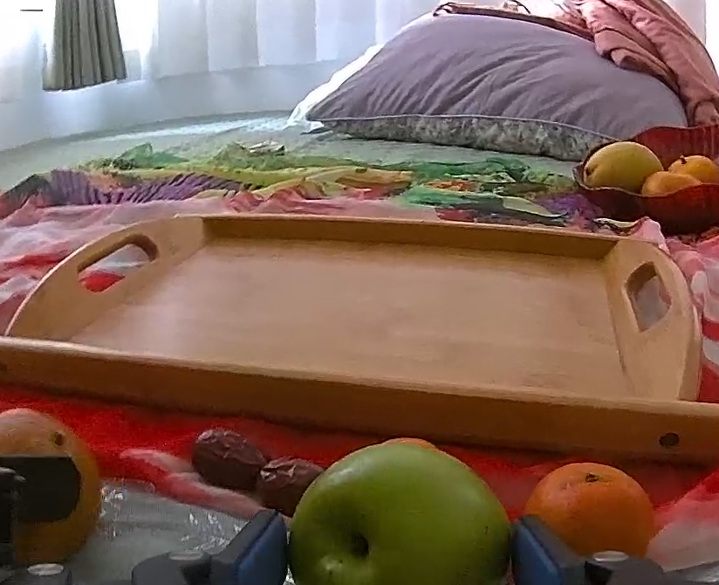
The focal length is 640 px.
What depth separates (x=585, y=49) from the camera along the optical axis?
105.6 centimetres

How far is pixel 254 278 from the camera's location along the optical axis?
43.0cm

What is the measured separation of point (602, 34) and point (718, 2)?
780mm

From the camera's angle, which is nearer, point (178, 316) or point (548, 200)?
point (178, 316)

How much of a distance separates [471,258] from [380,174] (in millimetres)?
297

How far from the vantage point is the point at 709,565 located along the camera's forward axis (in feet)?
0.557

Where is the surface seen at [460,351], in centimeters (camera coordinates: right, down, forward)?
(5.0, 2.9, 31.9)

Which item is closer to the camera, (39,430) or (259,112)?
(39,430)

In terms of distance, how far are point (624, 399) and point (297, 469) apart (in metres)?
0.125

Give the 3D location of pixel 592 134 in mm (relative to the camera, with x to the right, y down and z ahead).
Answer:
(351, -250, 939)

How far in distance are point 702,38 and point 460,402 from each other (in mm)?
1751

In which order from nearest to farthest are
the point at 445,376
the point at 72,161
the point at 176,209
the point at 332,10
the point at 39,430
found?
the point at 39,430 → the point at 445,376 → the point at 176,209 → the point at 72,161 → the point at 332,10

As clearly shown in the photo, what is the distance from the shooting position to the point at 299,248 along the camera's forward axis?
0.490m

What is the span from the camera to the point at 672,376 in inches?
9.94

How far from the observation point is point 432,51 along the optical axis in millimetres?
1133

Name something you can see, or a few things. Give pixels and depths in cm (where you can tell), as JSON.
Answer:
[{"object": "red bowl", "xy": [714, 178]}, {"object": "green apple", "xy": [400, 549], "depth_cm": 12.1}]

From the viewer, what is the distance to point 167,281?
43.6 centimetres

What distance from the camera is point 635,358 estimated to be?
29.6cm
